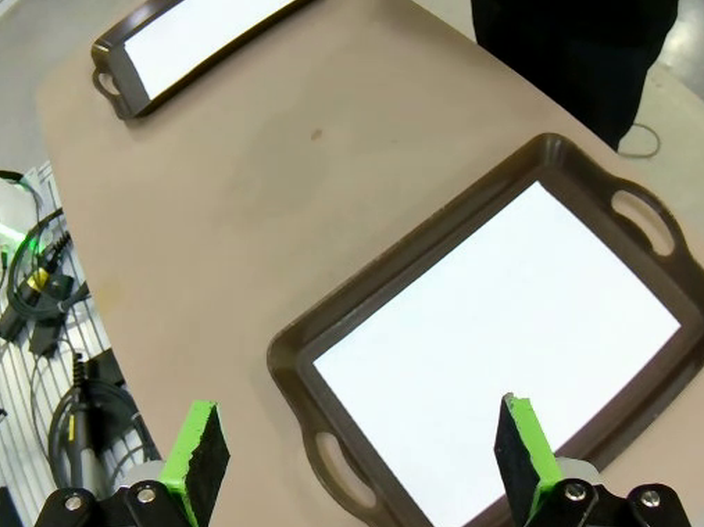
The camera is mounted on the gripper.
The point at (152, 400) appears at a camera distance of 20.7 inches.
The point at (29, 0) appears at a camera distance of 121.9 inches.
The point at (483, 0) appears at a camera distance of 29.0 inches.
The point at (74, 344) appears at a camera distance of 29.2 inches.
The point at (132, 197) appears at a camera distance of 25.3 inches.
